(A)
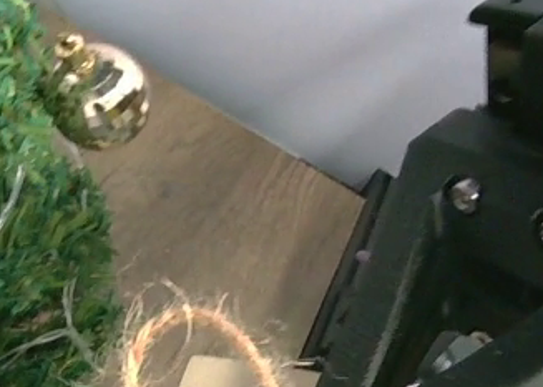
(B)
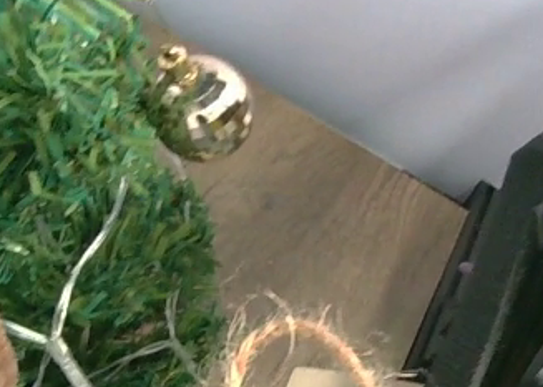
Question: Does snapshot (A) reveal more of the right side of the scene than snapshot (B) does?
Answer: Yes.

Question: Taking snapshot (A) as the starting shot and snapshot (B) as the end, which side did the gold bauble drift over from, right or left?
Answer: Left.

